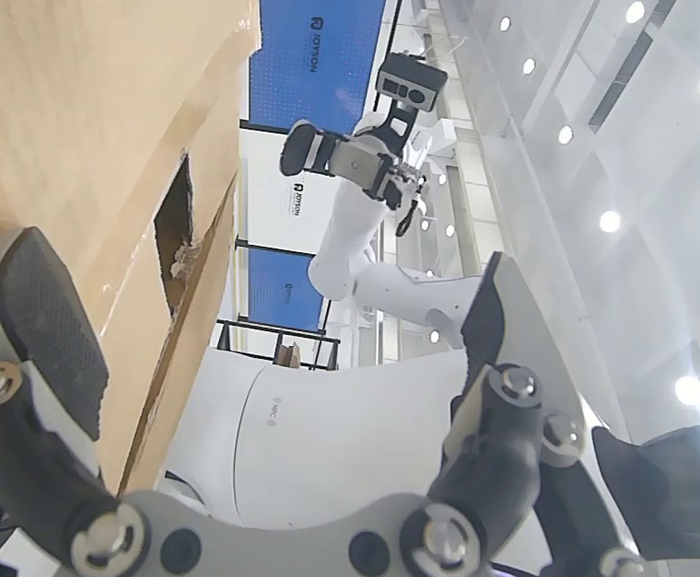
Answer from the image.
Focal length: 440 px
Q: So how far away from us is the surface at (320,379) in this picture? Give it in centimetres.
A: 62.2
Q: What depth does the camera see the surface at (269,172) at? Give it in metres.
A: 3.636
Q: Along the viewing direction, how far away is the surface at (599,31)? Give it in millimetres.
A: 5628
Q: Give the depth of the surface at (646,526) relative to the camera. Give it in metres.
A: 0.567
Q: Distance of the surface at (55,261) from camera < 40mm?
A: no
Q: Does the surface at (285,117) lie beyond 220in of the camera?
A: no
